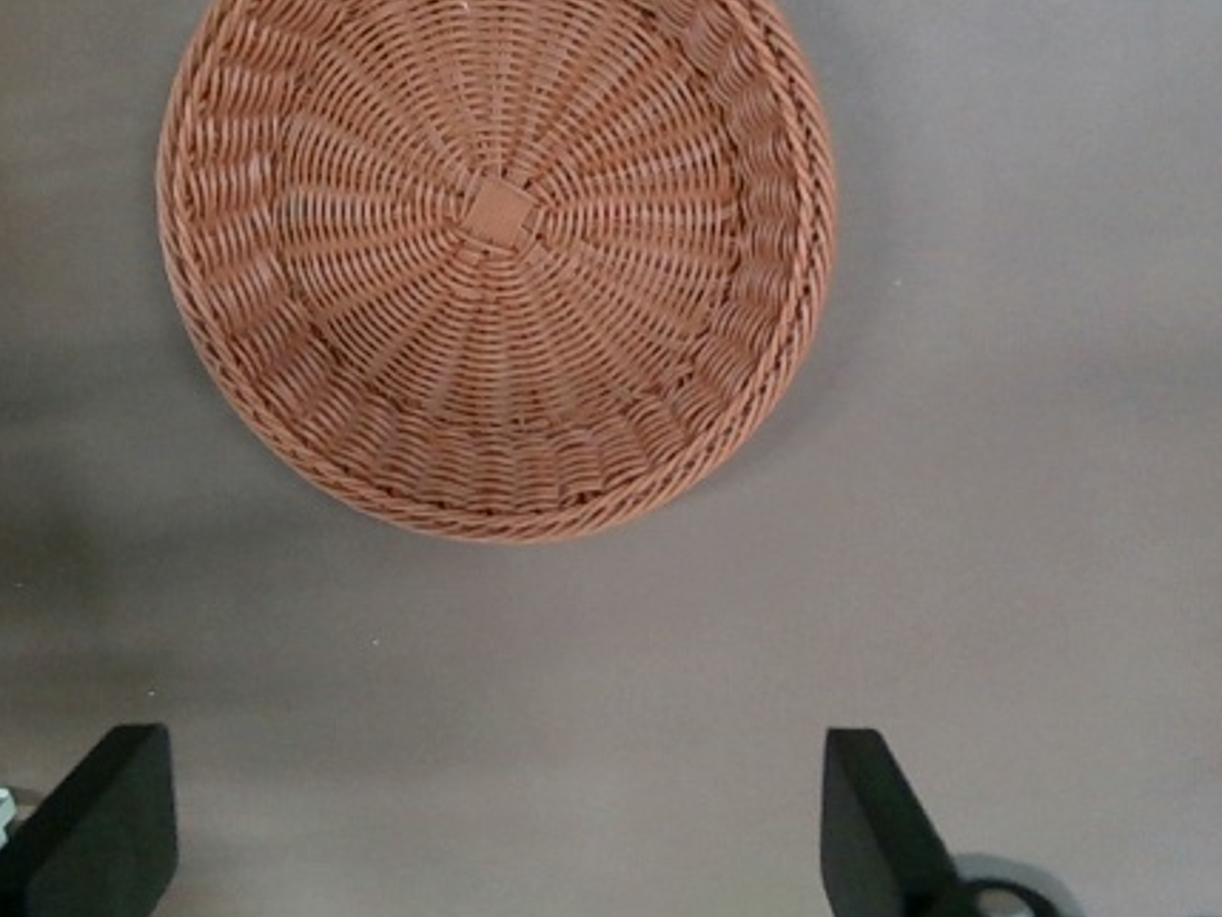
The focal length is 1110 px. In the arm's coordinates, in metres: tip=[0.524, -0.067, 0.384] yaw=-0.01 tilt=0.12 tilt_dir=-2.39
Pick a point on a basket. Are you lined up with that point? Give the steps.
Basket: at (497, 197)
Spot straight below the gripper: (626, 309)
Gap right in the picture ≈ -0.060 m
Gap up in the picture ≈ 0.052 m
Picture right, in the arm's axes = (cos(yaw), sin(yaw)) = (cos(-0.01), sin(-0.01)) = (1.000, -0.010)
Picture up, in the arm's axes = (-sin(yaw), cos(yaw)) = (0.010, 1.000)
Move = gap right * picture right + gap up * picture up = -0.060 * (1.000, -0.010) + 0.052 * (0.010, 1.000) = (-0.059, 0.053) m
Target = tip + move = (0.524, -0.067) + (-0.059, 0.053) = (0.465, -0.014) m
Distance to move = sqrt((-0.059)^2 + 0.053^2) = 0.079 m
Lined up (within 0.02 m)? 0.079 >= 0.02, so no
